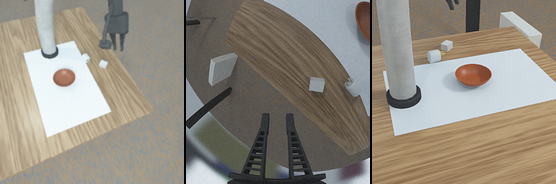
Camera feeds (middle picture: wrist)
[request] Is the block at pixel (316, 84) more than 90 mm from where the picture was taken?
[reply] Yes
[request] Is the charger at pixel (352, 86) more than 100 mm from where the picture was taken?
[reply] Yes
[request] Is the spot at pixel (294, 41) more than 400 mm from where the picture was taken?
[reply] No
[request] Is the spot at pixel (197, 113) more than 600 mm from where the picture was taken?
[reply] Yes
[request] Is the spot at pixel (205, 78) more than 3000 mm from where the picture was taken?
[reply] No
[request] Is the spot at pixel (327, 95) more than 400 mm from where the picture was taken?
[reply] No
